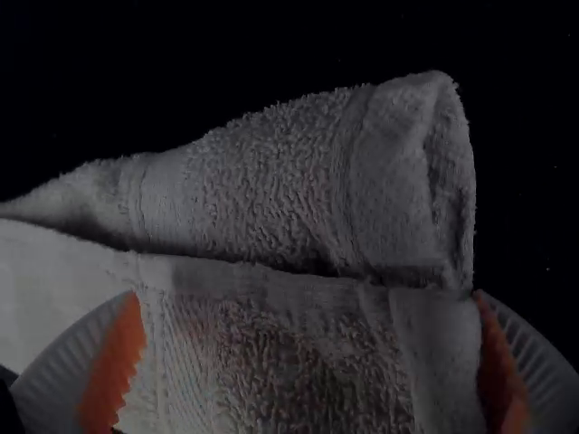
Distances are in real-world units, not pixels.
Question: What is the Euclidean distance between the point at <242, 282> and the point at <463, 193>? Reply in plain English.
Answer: The actual distance between the point at <242, 282> and the point at <463, 193> is close to 6.0 cm.

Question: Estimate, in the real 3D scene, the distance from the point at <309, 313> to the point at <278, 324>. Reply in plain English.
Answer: The real-world distance between the point at <309, 313> and the point at <278, 324> is approximately 0.9 cm.

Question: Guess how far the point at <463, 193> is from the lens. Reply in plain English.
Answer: The camera depth at the point at <463, 193> is 10.4 cm.

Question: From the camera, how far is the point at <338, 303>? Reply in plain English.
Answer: The range from the camera to the point at <338, 303> is 11.6 cm.

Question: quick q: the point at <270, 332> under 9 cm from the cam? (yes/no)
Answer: No.

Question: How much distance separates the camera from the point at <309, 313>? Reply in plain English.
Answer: The distance between the lens and the point at <309, 313> is 11.9 cm.

